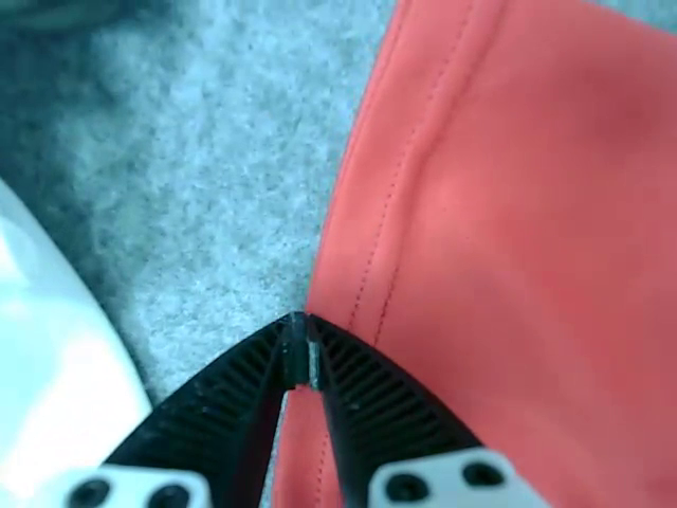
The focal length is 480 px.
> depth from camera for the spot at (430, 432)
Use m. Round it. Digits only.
0.09
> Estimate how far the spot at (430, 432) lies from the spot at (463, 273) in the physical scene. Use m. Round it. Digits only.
0.04
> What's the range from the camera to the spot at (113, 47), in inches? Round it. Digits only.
4
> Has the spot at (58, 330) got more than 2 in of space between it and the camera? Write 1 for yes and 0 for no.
1
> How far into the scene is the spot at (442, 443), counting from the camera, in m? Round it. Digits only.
0.08
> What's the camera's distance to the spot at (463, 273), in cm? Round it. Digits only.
12
